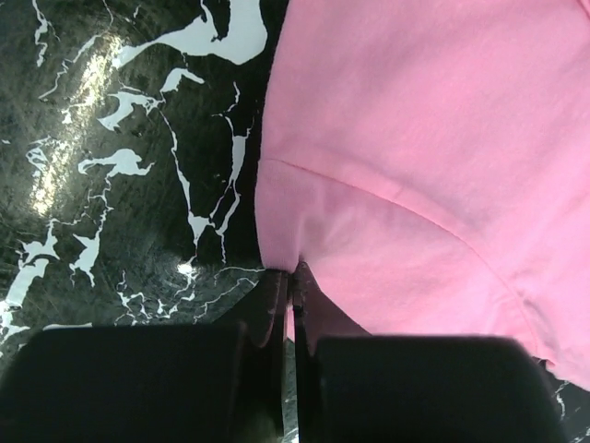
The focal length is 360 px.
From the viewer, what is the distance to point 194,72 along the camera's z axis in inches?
4.62

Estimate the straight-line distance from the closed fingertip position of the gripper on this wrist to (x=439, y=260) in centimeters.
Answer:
7.5

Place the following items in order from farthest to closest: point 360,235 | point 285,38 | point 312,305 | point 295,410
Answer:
point 360,235
point 285,38
point 312,305
point 295,410

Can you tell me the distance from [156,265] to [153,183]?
34 millimetres

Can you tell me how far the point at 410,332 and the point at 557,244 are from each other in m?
0.091

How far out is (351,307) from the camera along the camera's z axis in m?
0.173

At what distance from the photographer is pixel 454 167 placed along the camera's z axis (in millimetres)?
155

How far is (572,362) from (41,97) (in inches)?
12.65

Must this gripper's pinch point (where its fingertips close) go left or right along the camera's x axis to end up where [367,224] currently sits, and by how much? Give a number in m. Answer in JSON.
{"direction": "right", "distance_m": 0.032}

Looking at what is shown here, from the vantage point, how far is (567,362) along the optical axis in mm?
237

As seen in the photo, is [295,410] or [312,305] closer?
[295,410]

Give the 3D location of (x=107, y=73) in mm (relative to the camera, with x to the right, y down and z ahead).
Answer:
(-59, -47, 111)

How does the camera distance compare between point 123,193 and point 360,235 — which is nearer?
point 123,193

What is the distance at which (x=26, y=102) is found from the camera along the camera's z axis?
109mm

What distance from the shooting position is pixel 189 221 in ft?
0.453

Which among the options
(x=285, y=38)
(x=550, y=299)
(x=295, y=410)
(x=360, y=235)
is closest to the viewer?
(x=295, y=410)

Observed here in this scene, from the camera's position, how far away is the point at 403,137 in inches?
5.66

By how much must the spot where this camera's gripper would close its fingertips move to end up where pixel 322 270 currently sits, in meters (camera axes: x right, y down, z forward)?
(0.013, 0.001, 0.010)

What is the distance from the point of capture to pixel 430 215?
162 millimetres

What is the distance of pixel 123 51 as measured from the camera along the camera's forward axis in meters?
0.110

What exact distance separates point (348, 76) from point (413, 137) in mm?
38

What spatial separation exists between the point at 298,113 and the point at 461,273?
0.382 ft

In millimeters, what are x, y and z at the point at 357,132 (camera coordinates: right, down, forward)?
(23, -36, 138)

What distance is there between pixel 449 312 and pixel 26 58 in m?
0.206

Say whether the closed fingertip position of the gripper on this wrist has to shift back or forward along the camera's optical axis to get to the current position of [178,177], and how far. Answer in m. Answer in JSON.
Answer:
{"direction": "back", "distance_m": 0.019}

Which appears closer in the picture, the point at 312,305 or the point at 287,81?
the point at 312,305

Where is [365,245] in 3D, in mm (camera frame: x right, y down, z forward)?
(30, 9, 158)
